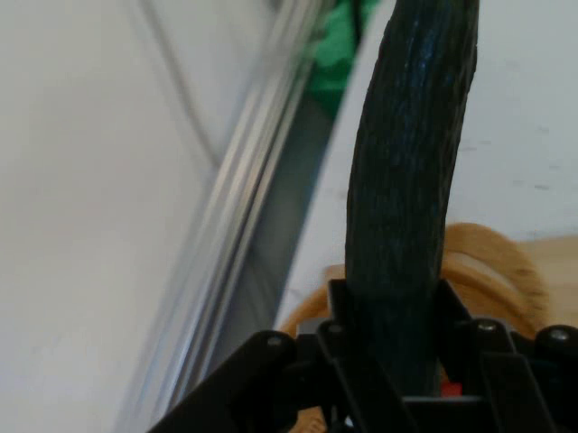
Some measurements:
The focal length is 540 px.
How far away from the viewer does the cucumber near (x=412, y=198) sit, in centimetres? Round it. Around 15cm.
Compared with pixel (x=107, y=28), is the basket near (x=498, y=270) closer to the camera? Yes.
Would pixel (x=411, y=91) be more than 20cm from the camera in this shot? No.
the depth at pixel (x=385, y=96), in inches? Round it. Close to 6in.
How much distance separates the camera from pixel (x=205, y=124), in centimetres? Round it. Its depth is about 79cm.
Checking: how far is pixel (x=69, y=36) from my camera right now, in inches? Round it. 24in from the camera.
